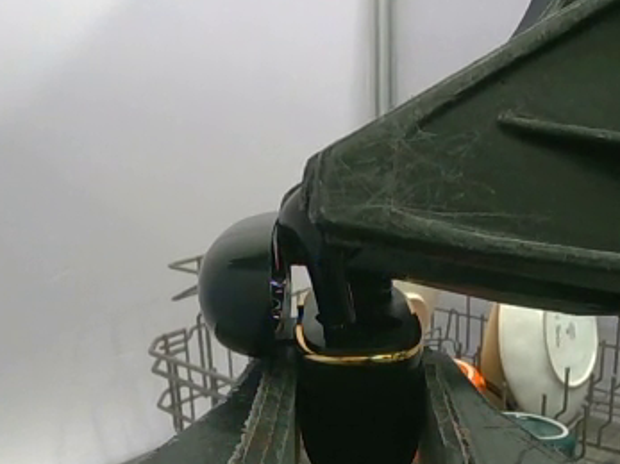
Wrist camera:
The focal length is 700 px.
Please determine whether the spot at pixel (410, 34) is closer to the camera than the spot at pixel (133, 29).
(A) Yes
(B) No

B

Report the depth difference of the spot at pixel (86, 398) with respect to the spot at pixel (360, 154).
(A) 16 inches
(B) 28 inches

B

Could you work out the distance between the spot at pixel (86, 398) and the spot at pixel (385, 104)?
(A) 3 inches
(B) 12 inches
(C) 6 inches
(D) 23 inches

D

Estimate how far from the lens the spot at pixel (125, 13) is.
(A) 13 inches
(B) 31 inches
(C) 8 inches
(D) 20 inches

B

